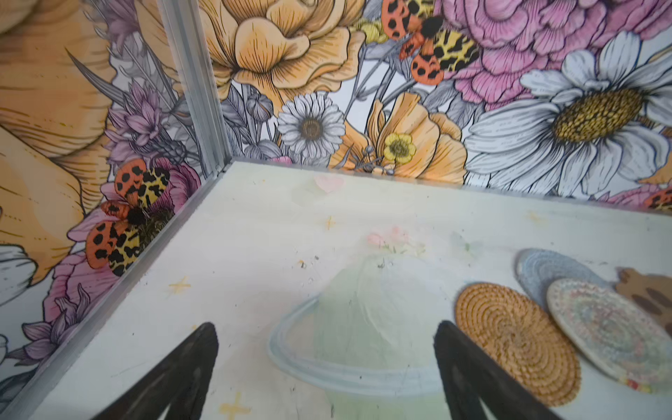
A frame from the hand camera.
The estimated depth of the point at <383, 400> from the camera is 19.7 centimetres.
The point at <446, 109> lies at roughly 39.0 centimetres from the camera.
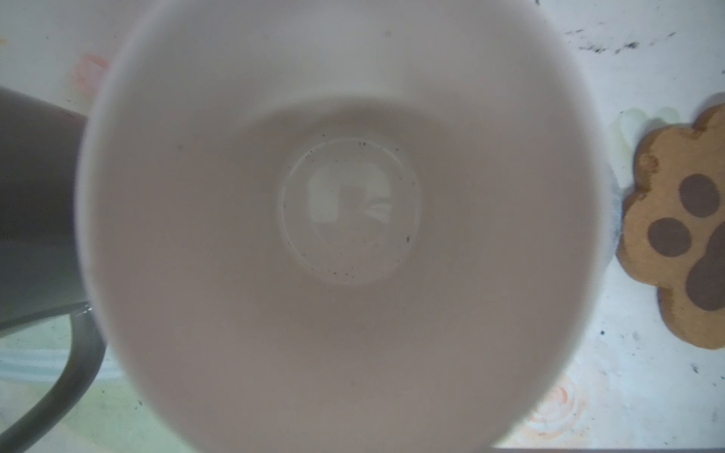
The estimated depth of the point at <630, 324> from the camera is 14.9 centimetres.
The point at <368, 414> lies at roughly 6.4 centimetres from the camera.
